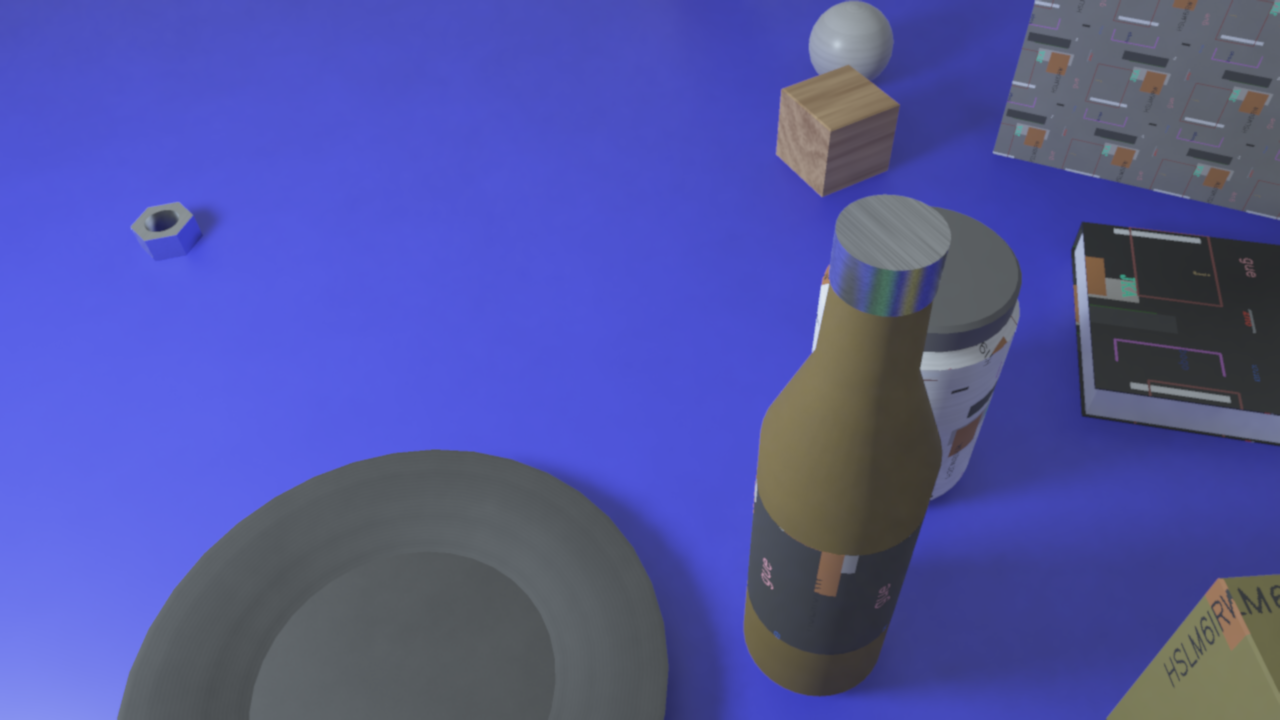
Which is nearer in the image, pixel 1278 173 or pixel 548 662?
pixel 548 662

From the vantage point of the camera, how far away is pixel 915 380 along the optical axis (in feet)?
0.977

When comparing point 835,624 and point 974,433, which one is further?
point 974,433

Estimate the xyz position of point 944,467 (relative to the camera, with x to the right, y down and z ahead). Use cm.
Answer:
(13.8, 4.9, 45.6)

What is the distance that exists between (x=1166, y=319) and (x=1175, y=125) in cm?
13.9

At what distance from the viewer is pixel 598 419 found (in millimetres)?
521

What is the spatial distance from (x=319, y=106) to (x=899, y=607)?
0.524 m

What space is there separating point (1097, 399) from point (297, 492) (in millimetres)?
393

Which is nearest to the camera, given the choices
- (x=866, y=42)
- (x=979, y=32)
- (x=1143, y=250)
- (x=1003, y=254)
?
(x=1003, y=254)

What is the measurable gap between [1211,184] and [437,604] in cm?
50.7

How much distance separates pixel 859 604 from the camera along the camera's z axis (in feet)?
1.182

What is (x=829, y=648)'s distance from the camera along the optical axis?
15.18 inches

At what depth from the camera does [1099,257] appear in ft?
1.815

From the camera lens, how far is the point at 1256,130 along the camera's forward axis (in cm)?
56.9

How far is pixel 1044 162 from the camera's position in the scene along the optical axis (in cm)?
64.1

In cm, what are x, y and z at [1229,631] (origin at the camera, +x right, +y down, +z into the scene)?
(15.5, 7.2, 26.5)

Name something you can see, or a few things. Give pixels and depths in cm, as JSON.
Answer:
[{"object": "ball", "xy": [851, 39], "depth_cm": 66.4}, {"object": "bottle", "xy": [848, 457], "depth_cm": 30.6}]

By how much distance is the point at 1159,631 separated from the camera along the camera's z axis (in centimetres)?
43.3
